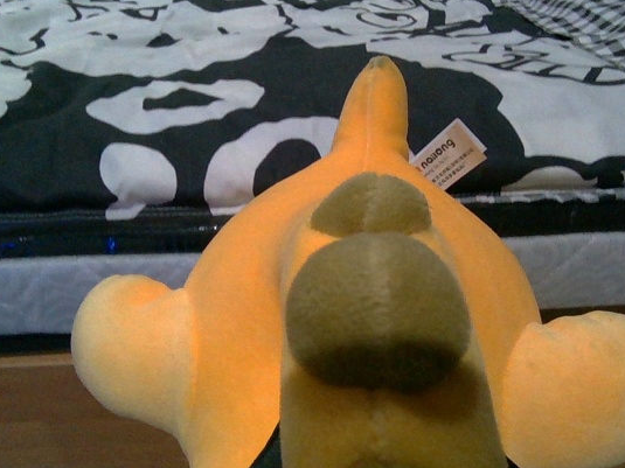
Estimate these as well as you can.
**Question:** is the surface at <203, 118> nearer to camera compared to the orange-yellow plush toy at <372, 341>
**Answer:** Nope

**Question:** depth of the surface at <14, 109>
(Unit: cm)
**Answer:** 30.8 centimetres

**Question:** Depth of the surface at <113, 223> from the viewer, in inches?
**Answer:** 10.2 inches

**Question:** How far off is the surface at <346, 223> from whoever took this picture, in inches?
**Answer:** 2.9 inches

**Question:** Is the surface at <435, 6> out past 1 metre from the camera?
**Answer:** Nope

